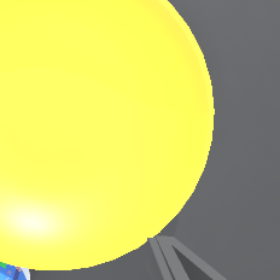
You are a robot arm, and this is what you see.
The bowl seen at (51, 110) is how far from the camera?
=> 12.7 in.
From the camera, how far is the spot at pixel (225, 126)?
=> 13.5 in.
closer to camera: the spot at pixel (85, 276) or the spot at pixel (155, 38)?
=> The spot at pixel (155, 38).
What depth would a depth sensor at the camera report for the spot at pixel (86, 232)?
=> 12.7 in.
Distance from the bowl seen at (51, 110) to the spot at pixel (155, 38)?
=> 3.3 in.
The spot at pixel (225, 126) from the spot at pixel (86, 232), distance?
=> 4.6 in.
